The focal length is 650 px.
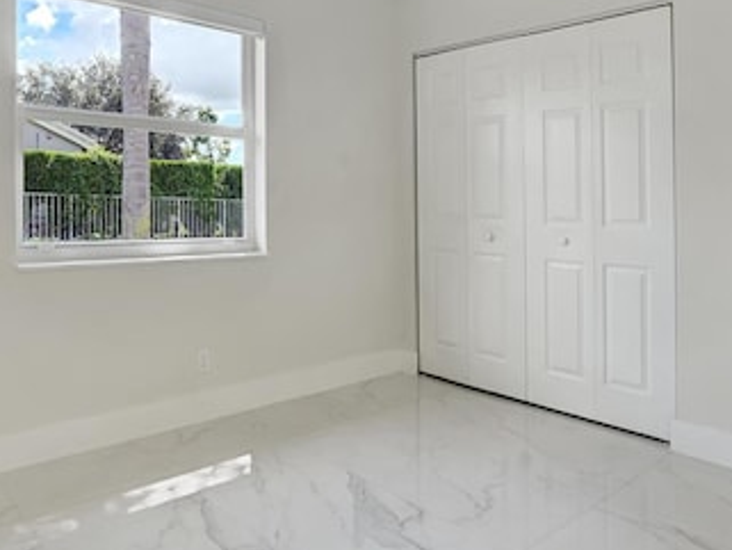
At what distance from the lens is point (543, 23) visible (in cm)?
350

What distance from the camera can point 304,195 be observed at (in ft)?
12.4

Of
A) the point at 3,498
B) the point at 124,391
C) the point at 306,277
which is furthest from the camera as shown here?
the point at 306,277

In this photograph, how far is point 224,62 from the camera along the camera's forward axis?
3.43 m

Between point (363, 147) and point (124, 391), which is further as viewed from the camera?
point (363, 147)

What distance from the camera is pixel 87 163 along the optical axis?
2.92 m

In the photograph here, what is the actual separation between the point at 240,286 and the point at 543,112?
1920 millimetres

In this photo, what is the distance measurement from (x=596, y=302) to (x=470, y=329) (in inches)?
33.1

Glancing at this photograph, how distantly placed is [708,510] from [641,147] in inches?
63.5

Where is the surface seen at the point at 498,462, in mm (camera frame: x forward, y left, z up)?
(3043, -565, -802)

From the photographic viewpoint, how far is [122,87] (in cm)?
301

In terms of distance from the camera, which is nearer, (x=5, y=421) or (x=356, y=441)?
(x=5, y=421)

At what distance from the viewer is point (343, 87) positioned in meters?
3.94

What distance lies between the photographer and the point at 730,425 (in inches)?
122

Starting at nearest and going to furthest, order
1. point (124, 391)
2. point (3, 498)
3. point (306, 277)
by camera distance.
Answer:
point (3, 498) → point (124, 391) → point (306, 277)

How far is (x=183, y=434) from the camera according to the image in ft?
10.5

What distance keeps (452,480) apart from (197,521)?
41.3 inches

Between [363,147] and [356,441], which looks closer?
[356,441]

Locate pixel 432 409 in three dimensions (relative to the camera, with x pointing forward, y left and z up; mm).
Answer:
(3734, -345, -717)

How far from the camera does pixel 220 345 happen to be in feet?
11.3

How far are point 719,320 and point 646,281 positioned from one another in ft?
1.17

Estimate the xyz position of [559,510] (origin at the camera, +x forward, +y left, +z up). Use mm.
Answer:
(2614, -705, -853)

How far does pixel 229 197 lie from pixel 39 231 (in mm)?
1050
